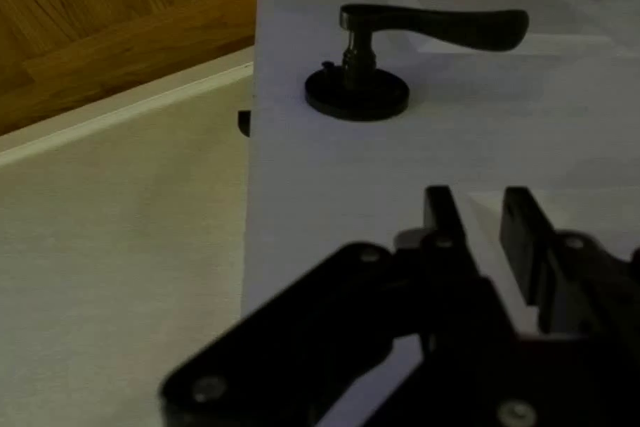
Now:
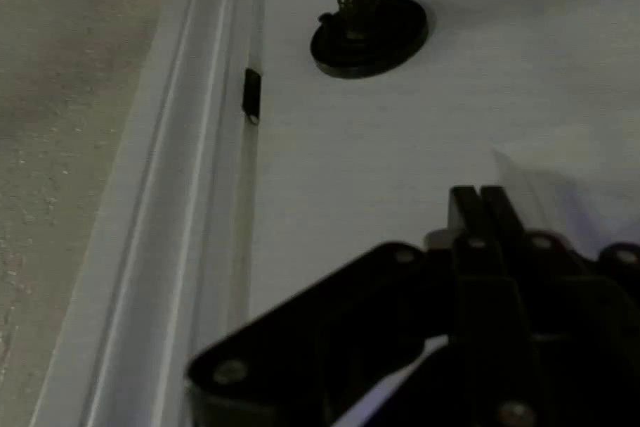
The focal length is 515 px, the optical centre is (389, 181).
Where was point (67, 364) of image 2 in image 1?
out of view
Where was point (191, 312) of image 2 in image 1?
out of view
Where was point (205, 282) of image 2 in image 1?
out of view
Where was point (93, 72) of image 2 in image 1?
hidden
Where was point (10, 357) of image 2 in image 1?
out of view
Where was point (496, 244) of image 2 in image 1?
on the gripper
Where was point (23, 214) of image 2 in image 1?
out of view
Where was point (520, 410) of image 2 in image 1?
on the gripper
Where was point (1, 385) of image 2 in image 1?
out of view
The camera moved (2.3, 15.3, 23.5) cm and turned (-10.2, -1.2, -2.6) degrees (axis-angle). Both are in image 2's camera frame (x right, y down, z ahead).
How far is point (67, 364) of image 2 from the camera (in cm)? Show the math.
In image 1: out of view, so can't triangulate
Estimated depth: about 20.1 cm
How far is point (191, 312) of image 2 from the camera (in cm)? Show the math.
In image 1: out of view, so can't triangulate
Estimated depth: about 21.1 cm
